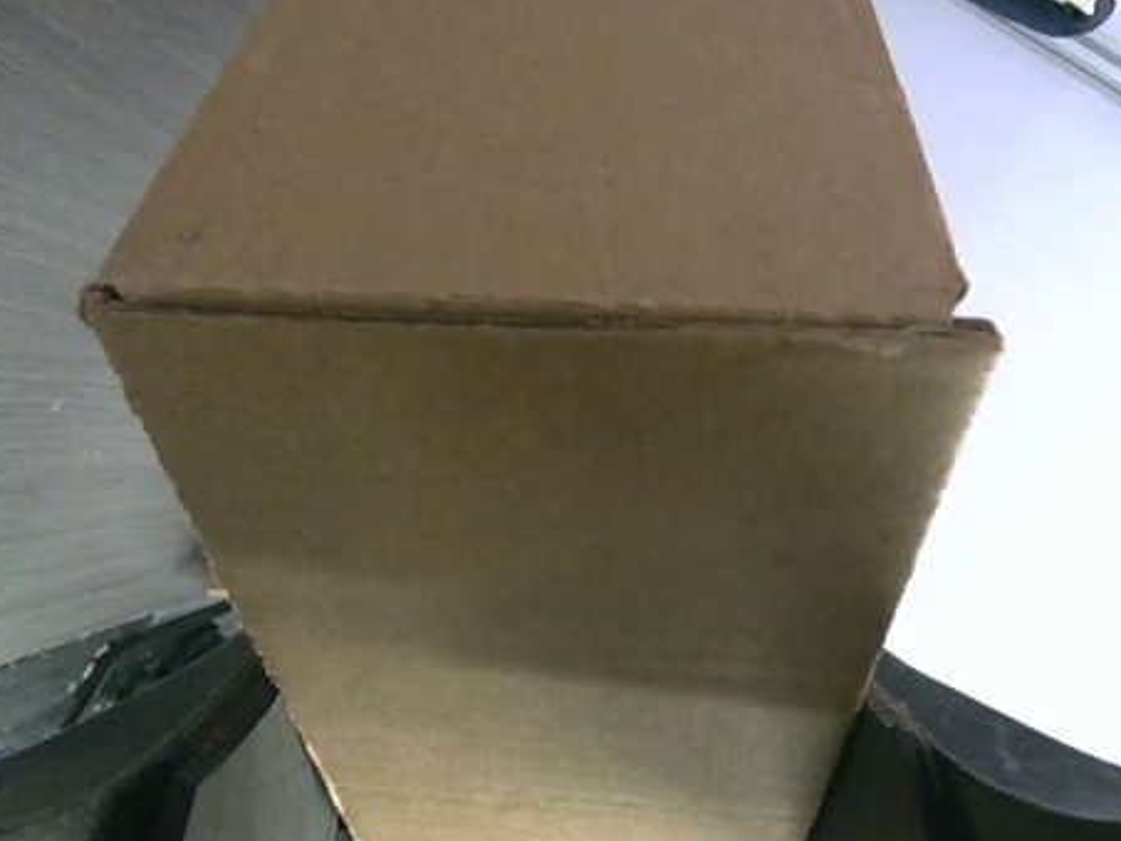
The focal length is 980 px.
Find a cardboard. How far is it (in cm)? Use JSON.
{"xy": [520, 310], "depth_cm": 5.2}
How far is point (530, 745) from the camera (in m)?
0.09
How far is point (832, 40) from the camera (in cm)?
7.0
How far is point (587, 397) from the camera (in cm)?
5.6
